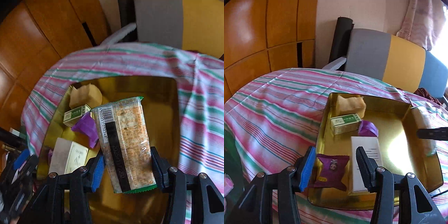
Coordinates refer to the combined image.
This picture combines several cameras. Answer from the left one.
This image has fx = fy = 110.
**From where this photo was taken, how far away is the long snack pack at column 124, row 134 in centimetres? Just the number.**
9.9

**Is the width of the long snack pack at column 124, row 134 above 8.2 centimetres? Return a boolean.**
False

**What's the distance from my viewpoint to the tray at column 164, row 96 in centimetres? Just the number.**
21.9

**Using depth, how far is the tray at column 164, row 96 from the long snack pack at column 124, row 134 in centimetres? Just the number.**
16.0

